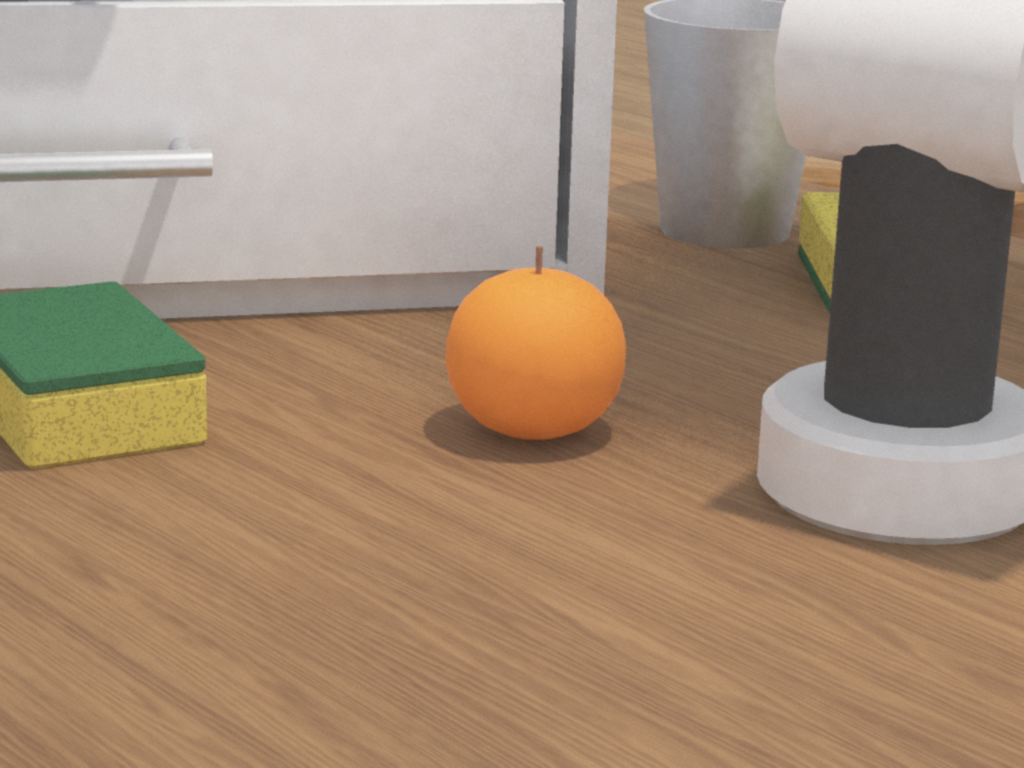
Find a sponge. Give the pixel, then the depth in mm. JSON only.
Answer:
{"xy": [94, 377], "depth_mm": 776}

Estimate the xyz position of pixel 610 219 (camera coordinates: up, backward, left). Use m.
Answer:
(0.083, -1.121, -0.050)

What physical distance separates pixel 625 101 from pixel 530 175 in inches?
170.49

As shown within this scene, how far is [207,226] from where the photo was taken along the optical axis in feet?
3.033

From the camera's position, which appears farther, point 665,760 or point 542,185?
point 542,185

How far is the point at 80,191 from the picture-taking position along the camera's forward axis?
0.907 metres

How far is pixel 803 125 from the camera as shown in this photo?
0.729 m

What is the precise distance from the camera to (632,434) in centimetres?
82.8

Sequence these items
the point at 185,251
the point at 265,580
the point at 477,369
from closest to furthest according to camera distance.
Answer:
the point at 265,580
the point at 477,369
the point at 185,251

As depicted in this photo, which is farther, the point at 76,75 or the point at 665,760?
the point at 76,75

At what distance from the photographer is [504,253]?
95.8 cm

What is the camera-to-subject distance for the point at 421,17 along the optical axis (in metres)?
0.916

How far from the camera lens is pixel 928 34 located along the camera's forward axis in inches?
27.25

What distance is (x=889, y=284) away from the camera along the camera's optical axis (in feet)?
2.391

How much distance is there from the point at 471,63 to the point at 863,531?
0.973ft

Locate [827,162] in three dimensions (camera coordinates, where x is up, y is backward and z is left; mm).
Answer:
(271, -2715, -386)

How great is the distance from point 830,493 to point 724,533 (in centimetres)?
3.8

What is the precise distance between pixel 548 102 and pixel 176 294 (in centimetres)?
17.8
